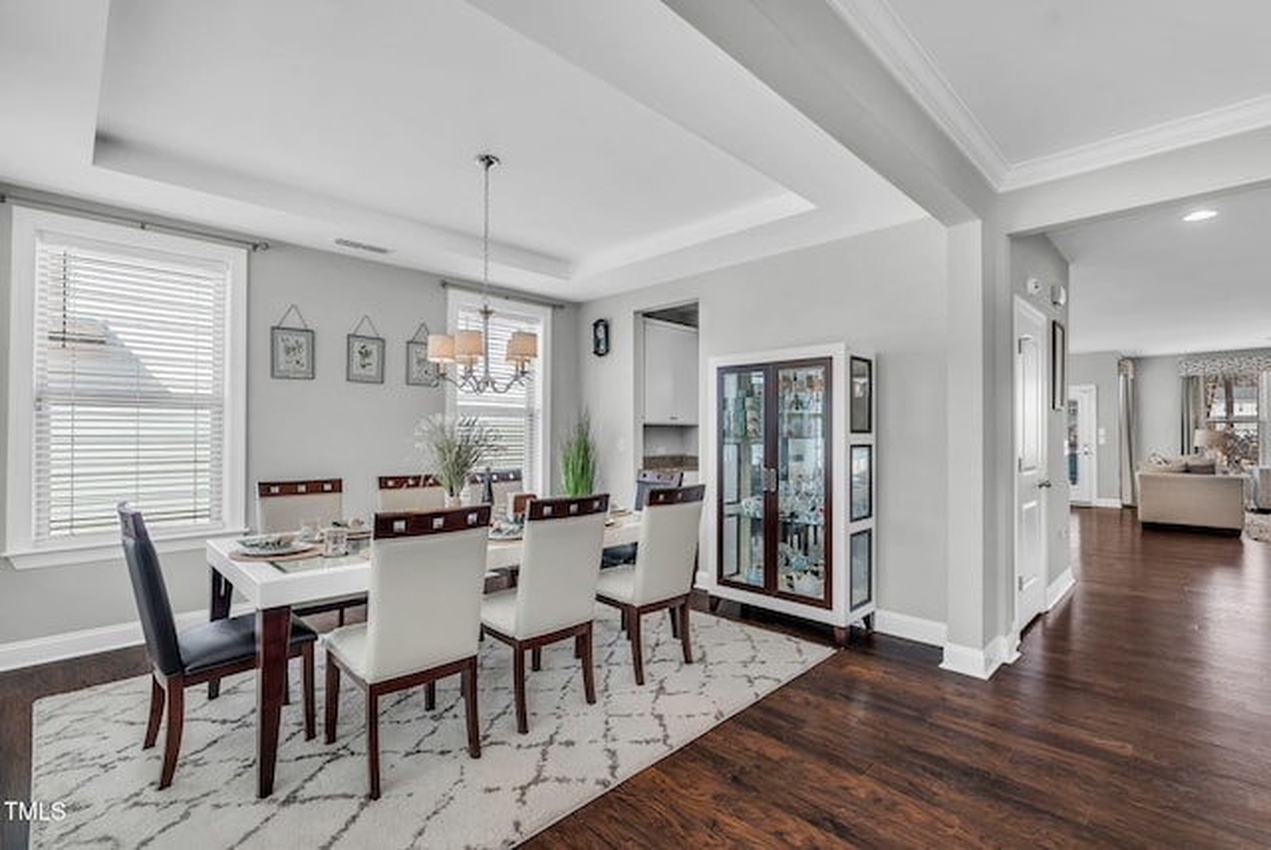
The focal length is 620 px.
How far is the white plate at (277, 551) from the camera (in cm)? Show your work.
Edge pixels: (237, 551), (316, 550)
Real size ≈ 33.5 cm
Size in the image = √((316 − 237)² + (551 − 550)²) = 79 px
Depth = focal length × real size / size in the image = 620 × 33.5 / 79 = 262.9 cm
